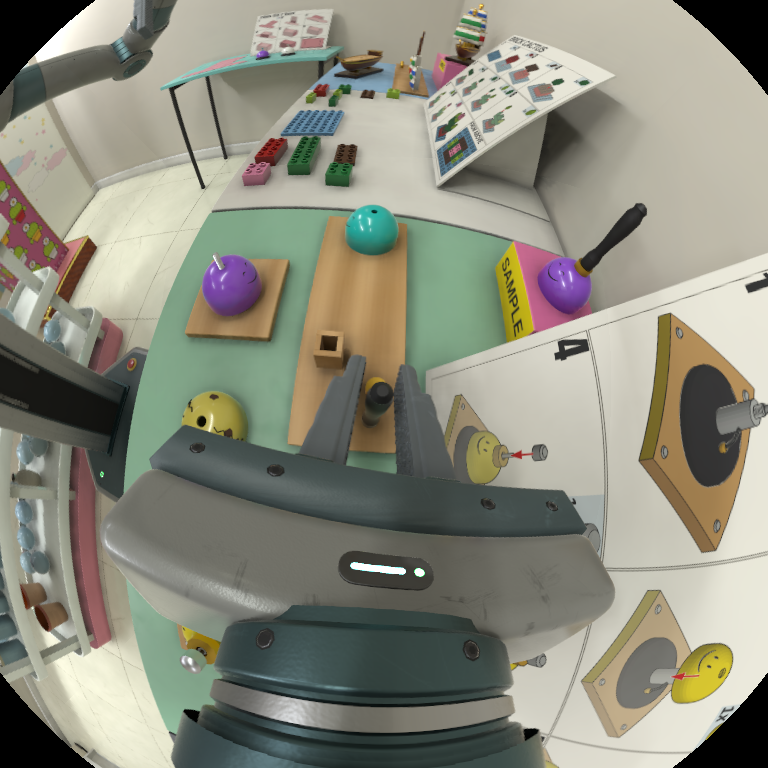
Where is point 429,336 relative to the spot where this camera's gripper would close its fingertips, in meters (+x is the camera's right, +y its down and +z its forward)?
(0.045, -0.038, 0.056)

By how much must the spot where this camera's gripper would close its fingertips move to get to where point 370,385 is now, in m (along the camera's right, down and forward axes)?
(-0.008, 0.007, 0.018)

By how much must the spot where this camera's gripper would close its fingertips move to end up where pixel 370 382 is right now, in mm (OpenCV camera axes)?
(-8, 5, 19)

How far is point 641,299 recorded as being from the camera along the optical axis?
0.11 m

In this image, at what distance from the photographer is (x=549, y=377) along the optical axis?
155 millimetres

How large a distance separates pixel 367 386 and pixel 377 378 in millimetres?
10

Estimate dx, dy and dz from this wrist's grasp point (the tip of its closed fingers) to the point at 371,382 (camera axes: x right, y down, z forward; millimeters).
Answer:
(-7, 5, 19)

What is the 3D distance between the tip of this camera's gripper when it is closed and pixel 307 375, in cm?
6.4

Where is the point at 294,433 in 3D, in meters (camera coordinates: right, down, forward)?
(-0.069, 0.038, 0.215)

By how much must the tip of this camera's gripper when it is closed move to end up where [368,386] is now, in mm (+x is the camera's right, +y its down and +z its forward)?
(-9, 8, 18)

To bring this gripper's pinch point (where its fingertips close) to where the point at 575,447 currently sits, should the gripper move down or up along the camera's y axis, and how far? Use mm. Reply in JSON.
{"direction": "down", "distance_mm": 41}

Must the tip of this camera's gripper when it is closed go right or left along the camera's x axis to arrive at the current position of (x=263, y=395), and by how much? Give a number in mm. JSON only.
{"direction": "left", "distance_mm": 98}

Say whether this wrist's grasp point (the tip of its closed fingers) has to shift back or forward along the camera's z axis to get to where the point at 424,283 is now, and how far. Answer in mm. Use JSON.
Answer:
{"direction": "forward", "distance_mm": 74}

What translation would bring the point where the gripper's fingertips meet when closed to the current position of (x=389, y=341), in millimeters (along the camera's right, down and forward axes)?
(7, -31, 40)

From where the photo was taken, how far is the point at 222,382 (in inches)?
8.92

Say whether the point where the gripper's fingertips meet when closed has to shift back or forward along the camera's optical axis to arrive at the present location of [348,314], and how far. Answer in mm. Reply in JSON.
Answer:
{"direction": "forward", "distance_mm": 43}

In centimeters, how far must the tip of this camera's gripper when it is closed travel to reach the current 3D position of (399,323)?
6.9

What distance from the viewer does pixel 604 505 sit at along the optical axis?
0.11 m
